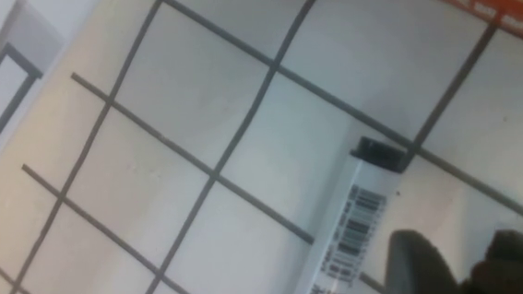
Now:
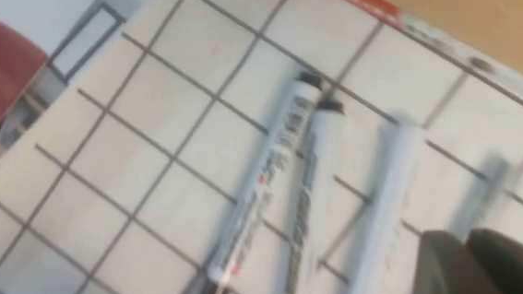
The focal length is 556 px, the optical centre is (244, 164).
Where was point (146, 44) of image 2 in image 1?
[107, 93]
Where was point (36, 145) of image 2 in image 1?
out of view
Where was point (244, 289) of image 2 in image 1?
out of view
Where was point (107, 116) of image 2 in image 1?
[63, 209]
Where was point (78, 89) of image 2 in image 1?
[23, 165]
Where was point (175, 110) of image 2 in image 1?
[157, 199]
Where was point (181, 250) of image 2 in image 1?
out of view
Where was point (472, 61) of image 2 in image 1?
out of view
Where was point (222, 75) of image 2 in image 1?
[224, 141]
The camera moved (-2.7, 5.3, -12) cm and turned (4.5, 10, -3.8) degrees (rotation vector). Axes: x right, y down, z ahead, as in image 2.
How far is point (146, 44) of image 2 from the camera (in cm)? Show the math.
Same point in image 1: (107, 93)
Lens distortion: small
Corrected for the turn = (107, 93) rotated by (-4.5, -10, 3.8) degrees = (4, 121)
Shift in x = 4 - 146 = -142 px
Pixels from centre = 4 - 244 = -240 px
Depth = (focal length × move right - pixels from centre × move ahead) / shift = (556 × (-2.7) - (-240) × (-12)) / (-142) = (-1501.2 - 2880) / (-142) = -4381.2 / (-142) = 30.9 cm
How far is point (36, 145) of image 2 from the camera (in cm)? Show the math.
Same point in image 1: out of view, so can't triangulate
Depth ≈ 31.7 cm
